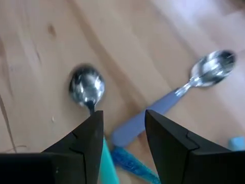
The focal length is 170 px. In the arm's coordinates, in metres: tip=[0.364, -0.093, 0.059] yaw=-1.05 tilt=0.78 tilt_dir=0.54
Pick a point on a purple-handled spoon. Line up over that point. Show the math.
Purple-handled spoon: pixel (215, 64)
Going straight down, the gripper lands at: (122, 137)
Offset right in the image ≈ 0.117 m
Offset up in the image ≈ 0.088 m
Image right, in the arm's axes = (cos(yaw), sin(yaw)) = (cos(-1.05), sin(-1.05)) = (0.498, -0.867)
Image up, in the arm's axes = (-sin(yaw), cos(yaw)) = (0.867, 0.498)
Move = offset right × image right + offset up × image up = 0.117 × (0.498, -0.867) + 0.088 × (0.867, 0.498) = (0.135, -0.058) m
Goal = tip + move = (0.364, -0.093) + (0.135, -0.058) = (0.499, -0.151) m
Length of the move = √(0.135² + (-0.058)²) = 0.147 m
Lined up before moving (within 0.02 m)? 0.147 ≥ 0.02, so no
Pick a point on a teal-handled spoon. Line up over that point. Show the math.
Teal-handled spoon: pixel (86, 84)
Going straight down, the gripper lands at: (122, 137)
Offset right in the image ≈ -0.041 m
Offset up in the image ≈ 0.057 m
Image right, in the arm's axes = (cos(yaw), sin(yaw)) = (cos(-1.05), sin(-1.05)) = (0.498, -0.867)
Image up, in the arm's axes = (-sin(yaw), cos(yaw)) = (0.867, 0.498)
Move = offset right × image right + offset up × image up = -0.041 × (0.498, -0.867) + 0.057 × (0.867, 0.498) = (0.029, 0.064) m
Goal = tip + move = (0.364, -0.093) + (0.029, 0.064) = (0.393, -0.029) m
Length of the move = √(0.029² + 0.064²) = 0.070 m
Lined up before moving (within 0.02 m)? 0.070 ≥ 0.02, so no
